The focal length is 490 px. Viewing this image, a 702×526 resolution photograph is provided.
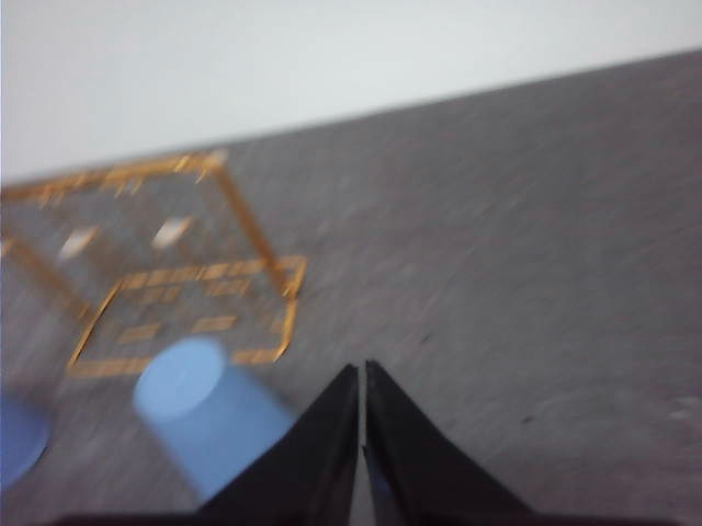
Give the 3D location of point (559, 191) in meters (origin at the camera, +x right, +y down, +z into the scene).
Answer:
(0.203, -0.072, 0.506)

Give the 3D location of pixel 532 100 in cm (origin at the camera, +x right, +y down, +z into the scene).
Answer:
(22.7, -21.3, 65.7)

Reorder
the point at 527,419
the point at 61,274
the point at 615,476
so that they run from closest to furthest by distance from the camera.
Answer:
the point at 615,476 < the point at 527,419 < the point at 61,274

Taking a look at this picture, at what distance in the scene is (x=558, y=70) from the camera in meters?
0.685

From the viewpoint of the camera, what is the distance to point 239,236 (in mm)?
586

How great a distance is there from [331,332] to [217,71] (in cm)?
49.5

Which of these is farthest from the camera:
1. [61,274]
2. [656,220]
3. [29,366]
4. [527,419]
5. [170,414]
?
[61,274]

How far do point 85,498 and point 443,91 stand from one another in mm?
641

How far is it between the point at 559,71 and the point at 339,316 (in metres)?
0.487

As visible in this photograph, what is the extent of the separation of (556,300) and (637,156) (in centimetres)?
21.8

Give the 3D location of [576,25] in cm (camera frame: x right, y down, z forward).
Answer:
(27.9, -30.5, 64.4)

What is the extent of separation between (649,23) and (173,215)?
663 millimetres

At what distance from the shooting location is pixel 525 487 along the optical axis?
310 millimetres

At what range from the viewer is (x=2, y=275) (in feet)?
2.138

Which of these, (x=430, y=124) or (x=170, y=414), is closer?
(x=170, y=414)

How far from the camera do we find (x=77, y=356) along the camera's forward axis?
0.499 meters

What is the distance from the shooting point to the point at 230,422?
300 millimetres

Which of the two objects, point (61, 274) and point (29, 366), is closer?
point (29, 366)

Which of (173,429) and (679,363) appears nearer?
(173,429)

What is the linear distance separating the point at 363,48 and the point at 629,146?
36.9cm

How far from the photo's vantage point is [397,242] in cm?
50.9

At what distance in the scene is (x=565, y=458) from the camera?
31.7cm

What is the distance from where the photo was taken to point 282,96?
0.757 meters
